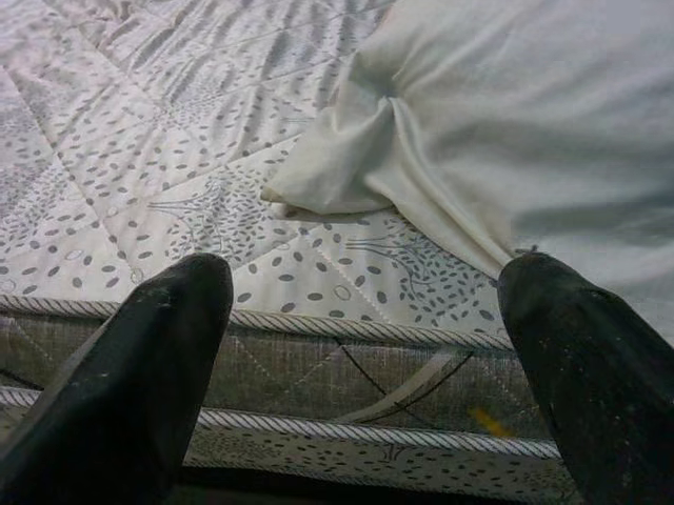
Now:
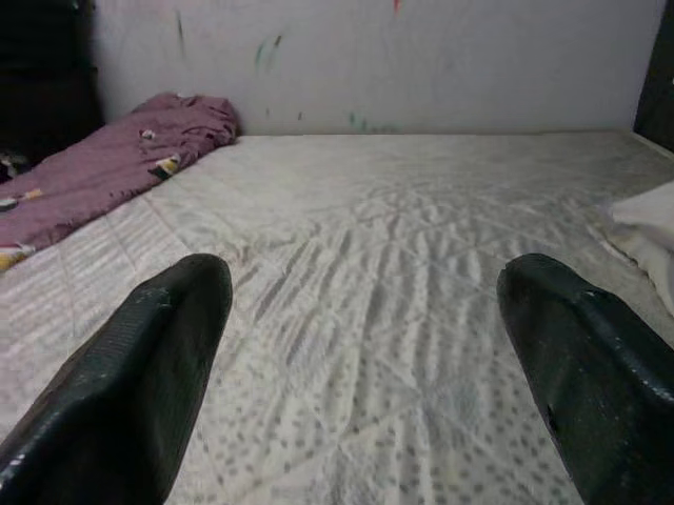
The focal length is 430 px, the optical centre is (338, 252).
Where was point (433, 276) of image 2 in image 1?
[347, 25]
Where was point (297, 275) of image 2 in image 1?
[188, 26]
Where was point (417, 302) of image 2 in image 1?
[326, 47]
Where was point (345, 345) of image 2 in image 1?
[241, 85]
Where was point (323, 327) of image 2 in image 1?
[216, 70]
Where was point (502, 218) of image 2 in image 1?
out of view
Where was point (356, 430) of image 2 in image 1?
[246, 154]
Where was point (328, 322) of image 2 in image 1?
[221, 66]
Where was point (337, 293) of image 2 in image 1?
[234, 41]
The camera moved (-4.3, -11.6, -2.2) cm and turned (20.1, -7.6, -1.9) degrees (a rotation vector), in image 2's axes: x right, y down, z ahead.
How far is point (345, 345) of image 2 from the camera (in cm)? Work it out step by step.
In image 1: (241, 85)
Lens distortion: small
Without the rotation = (241, 85) rotated by (-20.1, 7.6, 1.9) degrees = (307, 243)
Disparity in y = 243 − 345 = -102 px
Pixels from centre = 243 − 252 = -9 px
Depth = (focal length × move down − pixels from centre × move ahead) / disparity = (430 × (-11.6) − (-9) × (-2.2)) / (-102) = (-4988 − 19.8) / (-102) = -5007.8 / (-102) = 49.1 cm
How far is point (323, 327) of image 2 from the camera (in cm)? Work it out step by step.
In image 1: (216, 70)
Lens distortion: small
Without the rotation = (216, 70) rotated by (-20.1, 7.6, 1.9) degrees = (286, 231)
Disparity in y = 231 − 327 = -96 px
Pixels from centre = 231 − 252 = -21 px
Depth = (focal length × move down − pixels from centre × move ahead) / disparity = (430 × (-11.6) − (-21) × (-2.2)) / (-96) = (-4988 − 46.2) / (-96) = -5034.2 / (-96) = 52.4 cm
